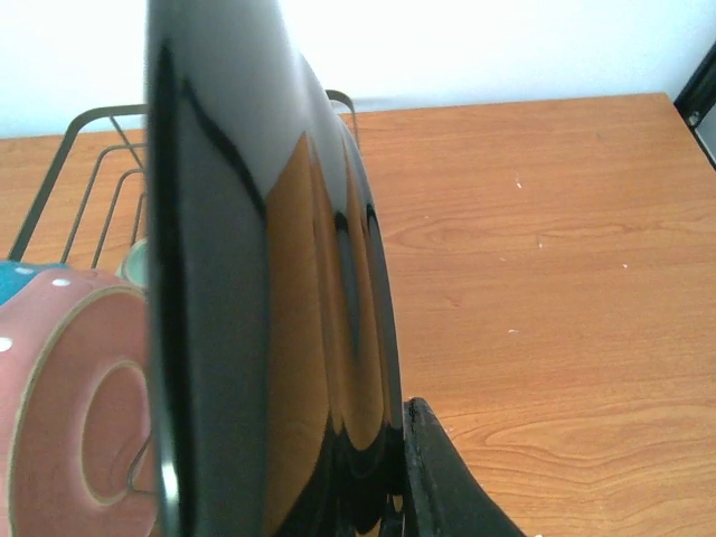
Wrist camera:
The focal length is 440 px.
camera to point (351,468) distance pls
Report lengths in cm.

6.4 centimetres

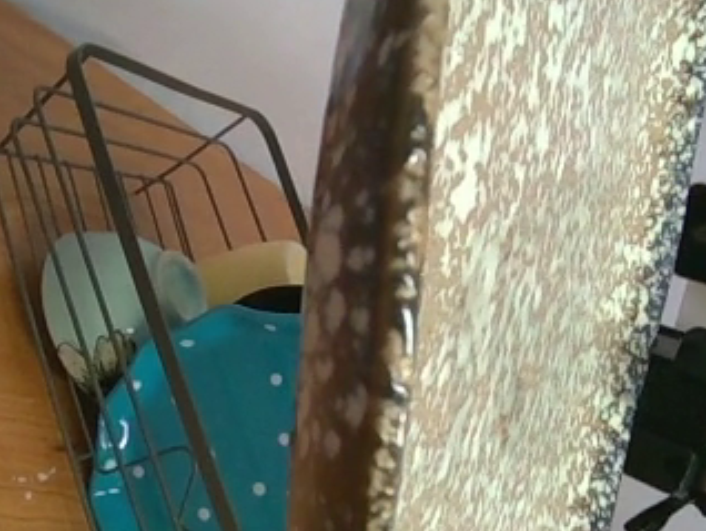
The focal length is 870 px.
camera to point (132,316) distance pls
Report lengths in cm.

51.3 centimetres

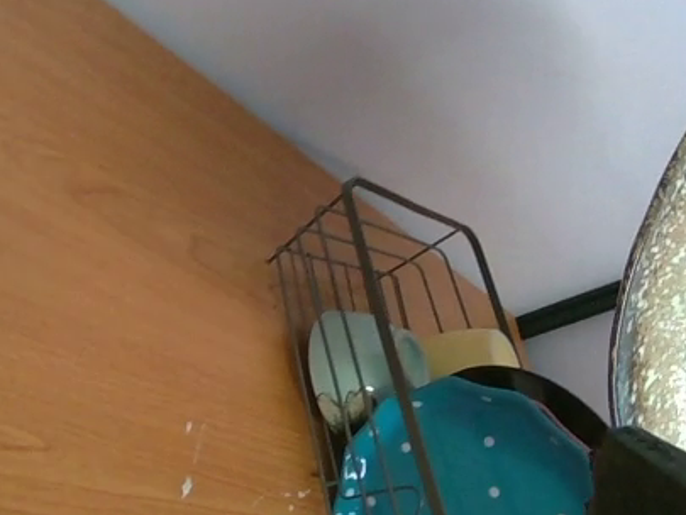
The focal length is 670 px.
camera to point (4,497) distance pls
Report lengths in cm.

31.2 centimetres

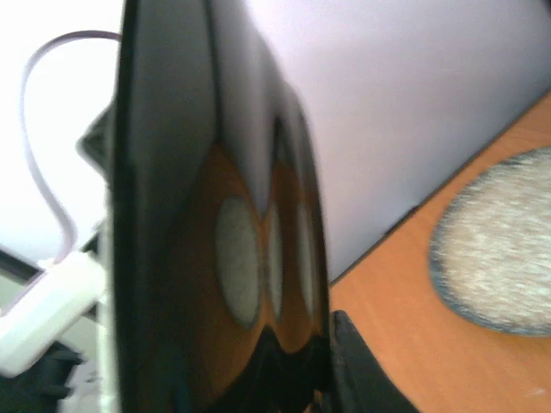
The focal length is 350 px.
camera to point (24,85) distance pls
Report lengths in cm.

56.9 centimetres

